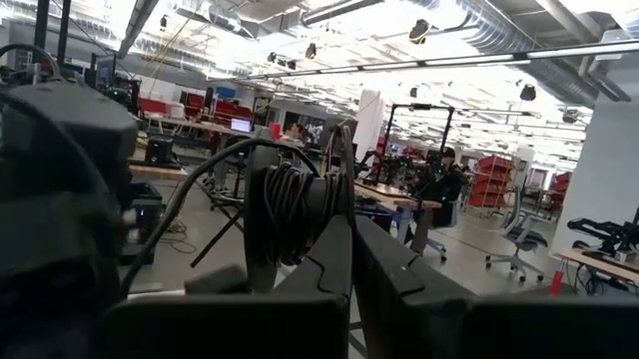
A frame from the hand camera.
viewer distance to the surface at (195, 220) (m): 3.46
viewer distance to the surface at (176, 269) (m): 2.41
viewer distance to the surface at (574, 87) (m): 4.06
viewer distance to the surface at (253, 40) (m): 5.28
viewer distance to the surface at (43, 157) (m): 0.17
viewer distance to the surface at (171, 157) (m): 2.10
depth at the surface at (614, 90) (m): 3.64
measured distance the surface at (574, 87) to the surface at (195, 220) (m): 4.91
